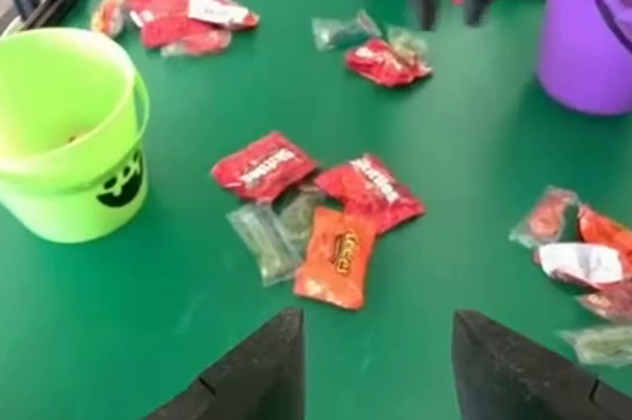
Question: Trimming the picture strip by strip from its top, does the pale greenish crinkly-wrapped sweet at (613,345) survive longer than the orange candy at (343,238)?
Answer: Yes

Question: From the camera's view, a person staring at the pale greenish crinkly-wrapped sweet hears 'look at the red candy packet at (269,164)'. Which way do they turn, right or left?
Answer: Left

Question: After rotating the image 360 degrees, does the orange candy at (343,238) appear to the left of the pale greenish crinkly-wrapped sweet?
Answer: Yes

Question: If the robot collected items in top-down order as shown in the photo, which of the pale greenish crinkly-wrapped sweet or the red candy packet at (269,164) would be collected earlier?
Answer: The red candy packet

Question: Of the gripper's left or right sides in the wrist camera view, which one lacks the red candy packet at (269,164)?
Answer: Right

